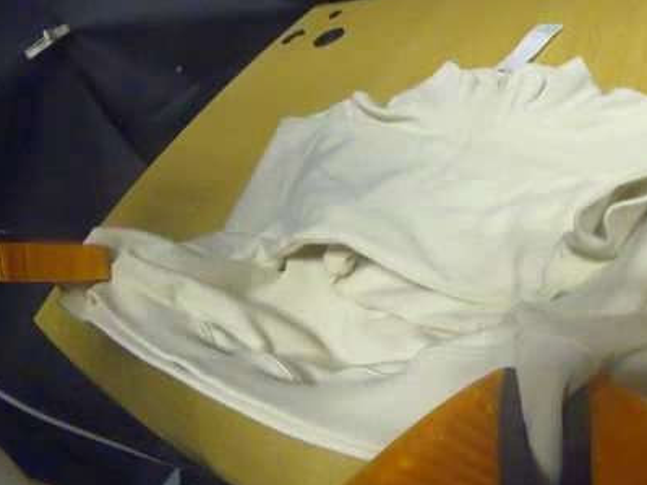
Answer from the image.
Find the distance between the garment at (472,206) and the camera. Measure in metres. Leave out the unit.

0.390

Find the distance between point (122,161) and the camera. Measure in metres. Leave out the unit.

1.042

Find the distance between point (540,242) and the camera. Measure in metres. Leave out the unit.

0.329

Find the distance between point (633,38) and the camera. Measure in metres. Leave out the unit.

0.443

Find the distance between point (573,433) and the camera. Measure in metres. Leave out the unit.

0.102

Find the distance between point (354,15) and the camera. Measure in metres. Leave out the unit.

0.802

